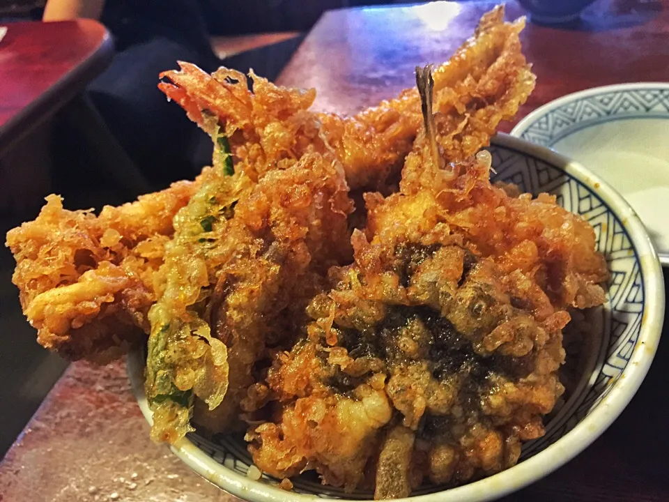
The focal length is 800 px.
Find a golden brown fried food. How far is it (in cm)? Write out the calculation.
Position in the image: (437, 326)
Opposite edges: (332, 483), (527, 197)
Span in pixels = √((527 - 332)² + (483 - 197)²) = 346 px
True span ≈ 9.5 cm
Distance from the camera = focal length · true span / span in pixels = 800 · 9.5 / 346 = 22.0 cm
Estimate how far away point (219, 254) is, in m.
0.234
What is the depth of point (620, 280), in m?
0.251
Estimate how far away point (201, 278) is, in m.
0.230
